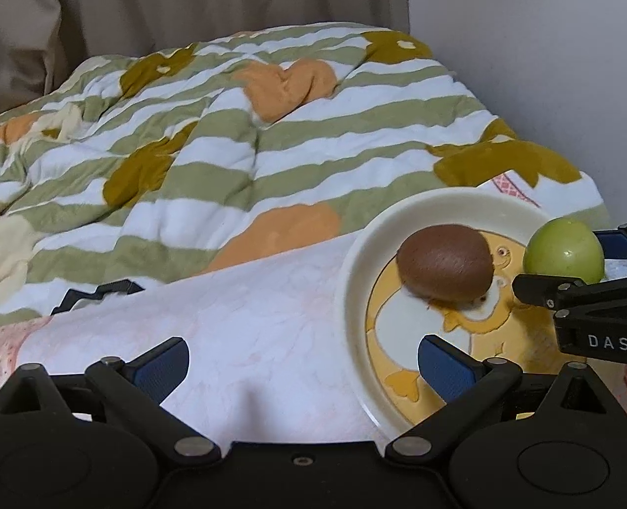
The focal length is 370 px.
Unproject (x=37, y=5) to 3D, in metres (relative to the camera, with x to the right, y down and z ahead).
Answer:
(-0.777, -0.717, 0.642)

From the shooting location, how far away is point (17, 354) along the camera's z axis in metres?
0.222

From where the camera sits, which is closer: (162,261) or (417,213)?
(417,213)

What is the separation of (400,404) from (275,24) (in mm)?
1274

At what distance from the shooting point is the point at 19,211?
20.70 inches

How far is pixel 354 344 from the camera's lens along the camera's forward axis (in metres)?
0.199

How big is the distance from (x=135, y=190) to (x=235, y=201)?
19.0 cm

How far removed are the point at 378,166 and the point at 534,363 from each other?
0.377 metres

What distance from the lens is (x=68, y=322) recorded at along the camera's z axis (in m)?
0.254

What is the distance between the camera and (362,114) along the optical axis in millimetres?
671

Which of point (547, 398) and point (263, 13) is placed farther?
point (263, 13)

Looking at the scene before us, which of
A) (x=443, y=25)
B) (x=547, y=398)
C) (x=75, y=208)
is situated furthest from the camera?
(x=443, y=25)

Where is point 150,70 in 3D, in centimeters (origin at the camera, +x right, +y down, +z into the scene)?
(-44.1, -50.3, 84.8)

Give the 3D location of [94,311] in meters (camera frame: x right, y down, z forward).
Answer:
(-0.184, 0.048, 0.269)

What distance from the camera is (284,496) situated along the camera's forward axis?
4.9cm

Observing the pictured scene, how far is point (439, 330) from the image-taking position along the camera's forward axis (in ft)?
0.726

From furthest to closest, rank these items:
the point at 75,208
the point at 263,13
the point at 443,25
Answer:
1. the point at 263,13
2. the point at 443,25
3. the point at 75,208

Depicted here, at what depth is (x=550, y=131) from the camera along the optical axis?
0.679 meters

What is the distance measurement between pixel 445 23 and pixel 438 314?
1.010 m

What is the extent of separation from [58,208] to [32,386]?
621 mm

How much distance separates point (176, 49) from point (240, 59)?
0.339m

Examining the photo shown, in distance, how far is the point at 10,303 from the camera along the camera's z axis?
17.98 inches

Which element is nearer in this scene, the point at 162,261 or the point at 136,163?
the point at 162,261
